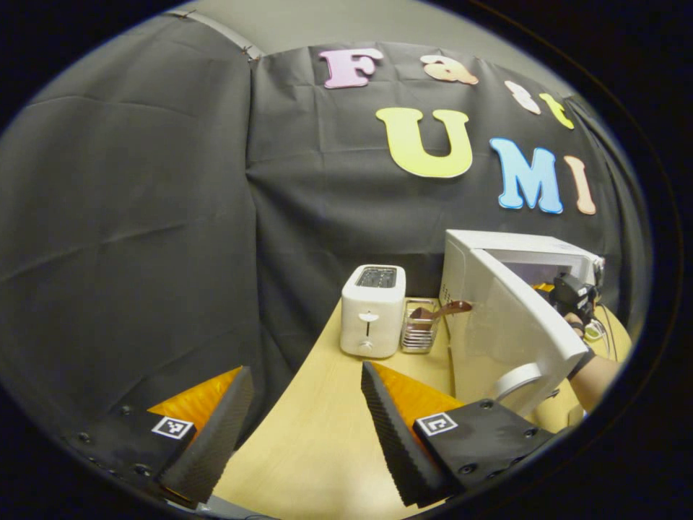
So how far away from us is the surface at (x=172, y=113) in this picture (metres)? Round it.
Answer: 0.40
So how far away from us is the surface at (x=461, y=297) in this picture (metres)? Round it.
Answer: 0.51
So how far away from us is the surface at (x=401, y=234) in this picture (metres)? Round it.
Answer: 0.80
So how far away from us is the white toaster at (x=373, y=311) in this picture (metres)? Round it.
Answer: 0.47
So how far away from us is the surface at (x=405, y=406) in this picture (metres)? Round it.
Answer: 0.09
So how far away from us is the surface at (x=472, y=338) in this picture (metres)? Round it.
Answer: 0.38
